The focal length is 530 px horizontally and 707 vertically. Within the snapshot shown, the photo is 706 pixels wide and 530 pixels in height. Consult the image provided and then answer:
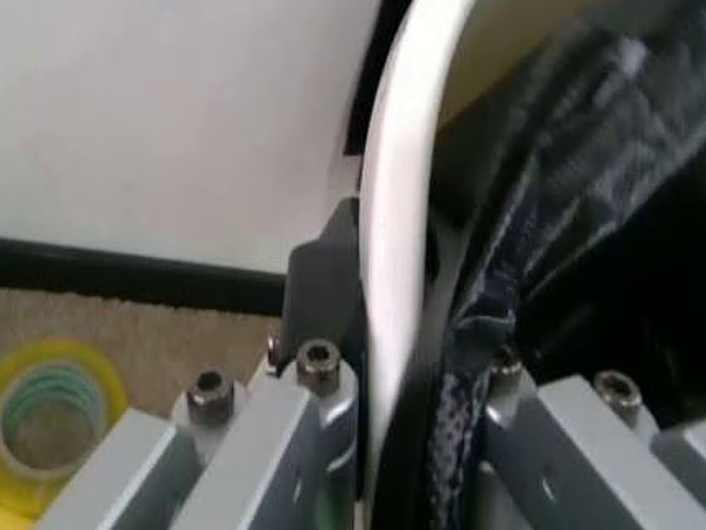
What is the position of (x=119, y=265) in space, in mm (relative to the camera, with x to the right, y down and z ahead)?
(-236, 1, 527)

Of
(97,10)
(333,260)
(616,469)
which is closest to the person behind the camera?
(616,469)

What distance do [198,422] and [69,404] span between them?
447 mm

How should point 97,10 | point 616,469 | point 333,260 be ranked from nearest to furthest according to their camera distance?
point 616,469
point 333,260
point 97,10

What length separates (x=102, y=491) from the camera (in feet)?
0.226

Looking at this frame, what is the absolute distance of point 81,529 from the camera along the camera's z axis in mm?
65

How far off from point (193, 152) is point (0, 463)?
0.244 metres

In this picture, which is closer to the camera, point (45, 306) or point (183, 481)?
point (183, 481)

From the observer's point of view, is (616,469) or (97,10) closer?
(616,469)

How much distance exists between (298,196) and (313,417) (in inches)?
18.66

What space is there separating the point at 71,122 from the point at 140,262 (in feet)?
0.449

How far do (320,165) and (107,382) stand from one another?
0.249 metres

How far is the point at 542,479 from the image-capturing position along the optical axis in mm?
84

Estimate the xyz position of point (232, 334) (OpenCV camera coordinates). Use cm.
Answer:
(-13.4, 5.8, 59.3)

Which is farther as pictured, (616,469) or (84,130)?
(84,130)

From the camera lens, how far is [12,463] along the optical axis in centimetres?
40.6

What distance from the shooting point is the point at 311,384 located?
3.51 inches

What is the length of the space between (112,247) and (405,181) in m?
0.484

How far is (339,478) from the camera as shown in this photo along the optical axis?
0.092 m

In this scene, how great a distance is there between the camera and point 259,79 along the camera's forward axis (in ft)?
1.509

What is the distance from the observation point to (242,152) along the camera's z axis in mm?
499

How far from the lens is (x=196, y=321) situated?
0.576 meters

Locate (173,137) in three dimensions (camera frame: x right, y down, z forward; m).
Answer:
(-0.161, -0.086, 0.469)
